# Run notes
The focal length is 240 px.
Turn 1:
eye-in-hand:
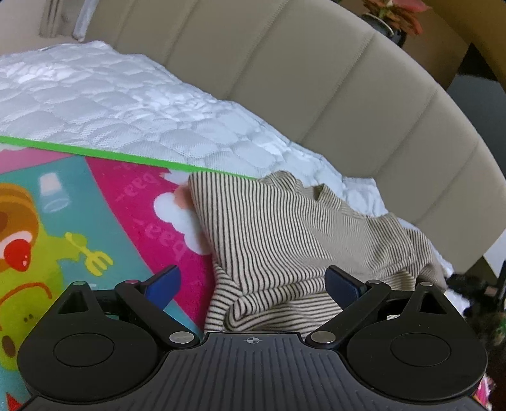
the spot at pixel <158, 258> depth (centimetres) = 15.4
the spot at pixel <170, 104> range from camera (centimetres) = 34.0
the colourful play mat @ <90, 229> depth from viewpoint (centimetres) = 14.0
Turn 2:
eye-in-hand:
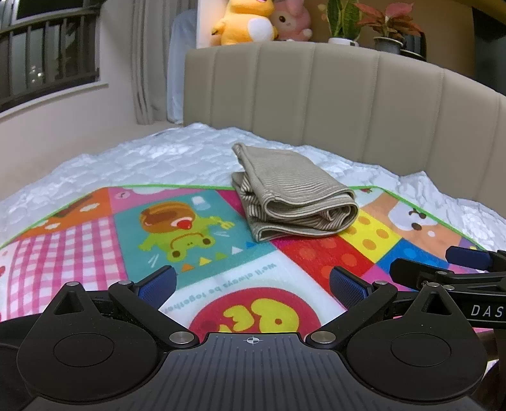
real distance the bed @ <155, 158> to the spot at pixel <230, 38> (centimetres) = 61.2
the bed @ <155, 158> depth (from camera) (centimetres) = 55.5
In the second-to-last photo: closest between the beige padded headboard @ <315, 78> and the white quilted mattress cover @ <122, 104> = white quilted mattress cover
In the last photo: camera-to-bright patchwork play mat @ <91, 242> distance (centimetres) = 27.6
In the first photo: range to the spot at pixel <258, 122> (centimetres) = 44.6
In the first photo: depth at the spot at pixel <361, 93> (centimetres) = 39.8
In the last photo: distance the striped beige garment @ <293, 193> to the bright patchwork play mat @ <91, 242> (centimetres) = 28.4
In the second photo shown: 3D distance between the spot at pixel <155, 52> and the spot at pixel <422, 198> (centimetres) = 158.3
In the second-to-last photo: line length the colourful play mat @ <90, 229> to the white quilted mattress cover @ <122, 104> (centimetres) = 21.5
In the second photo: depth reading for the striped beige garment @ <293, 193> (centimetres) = 30.7
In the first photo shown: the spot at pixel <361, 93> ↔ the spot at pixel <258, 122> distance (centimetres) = 21.3
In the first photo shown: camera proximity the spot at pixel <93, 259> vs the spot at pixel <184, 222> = spot at pixel <93, 259>
